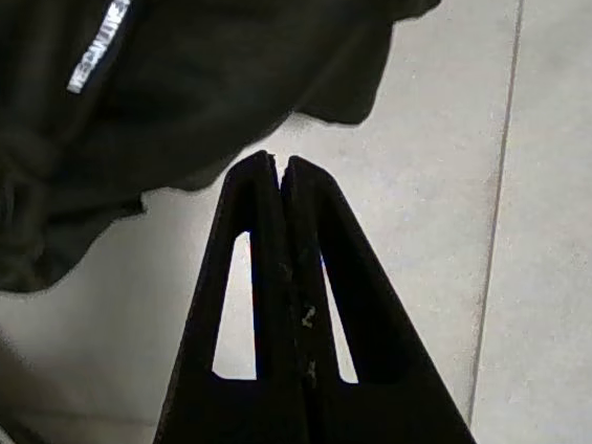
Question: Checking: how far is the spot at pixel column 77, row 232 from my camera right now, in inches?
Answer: It's roughly 17.4 in from the lens.

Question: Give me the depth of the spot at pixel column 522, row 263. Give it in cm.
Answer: I'd estimate 78.2 cm.

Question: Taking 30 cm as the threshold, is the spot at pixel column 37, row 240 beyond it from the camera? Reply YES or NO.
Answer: YES

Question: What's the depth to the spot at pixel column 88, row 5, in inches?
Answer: Estimated at 13.4 in.

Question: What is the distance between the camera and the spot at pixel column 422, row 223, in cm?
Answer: Looks like 76.0 cm.

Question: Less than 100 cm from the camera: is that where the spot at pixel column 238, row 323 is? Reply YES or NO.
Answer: YES

